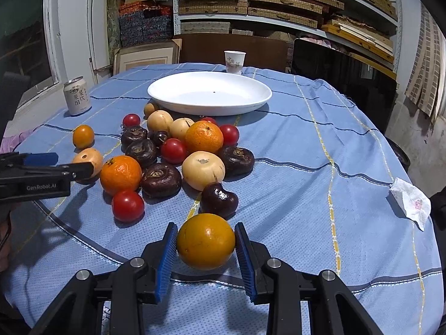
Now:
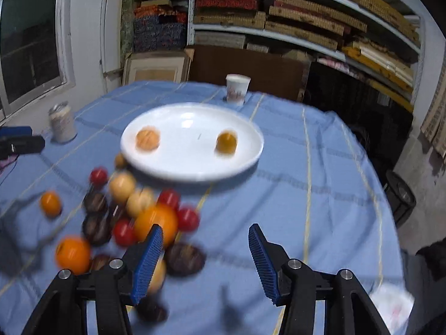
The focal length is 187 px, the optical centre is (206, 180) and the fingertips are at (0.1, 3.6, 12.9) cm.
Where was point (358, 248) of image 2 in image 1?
[368, 159]
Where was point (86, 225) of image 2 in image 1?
[131, 151]
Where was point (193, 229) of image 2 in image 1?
[236, 140]
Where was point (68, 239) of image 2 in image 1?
[116, 157]
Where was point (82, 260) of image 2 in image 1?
[135, 174]
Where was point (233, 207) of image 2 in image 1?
[260, 130]
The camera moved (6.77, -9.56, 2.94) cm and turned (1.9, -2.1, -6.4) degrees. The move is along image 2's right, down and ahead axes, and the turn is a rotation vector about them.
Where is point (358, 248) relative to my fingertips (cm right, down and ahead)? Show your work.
Match in image 1: (368, 159)
Lens distortion: too large to triangulate
Estimated depth ≈ 19.0 cm
Right of the camera ≈ 22.0 cm
Down from the camera ≈ 9.9 cm
From the fingertips = (right, down, depth) − fingertips = (22.0, 9.9, 19.0) − (0.1, 3.6, 12.9) = (21.9, 6.3, 6.1) cm
Would closing now pinch that exact spot? no
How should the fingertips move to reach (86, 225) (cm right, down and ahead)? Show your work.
Match in image 1: (131, 151)
Lens distortion: too large to triangulate
Estimated depth ≈ 18.8 cm
Right of the camera ≈ -14.6 cm
Down from the camera ≈ 5.5 cm
From the fingertips = (right, down, depth) − fingertips = (-14.6, 5.5, 18.8) − (0.1, 3.6, 12.9) = (-14.7, 1.9, 5.9) cm
Would closing now pinch that exact spot? no
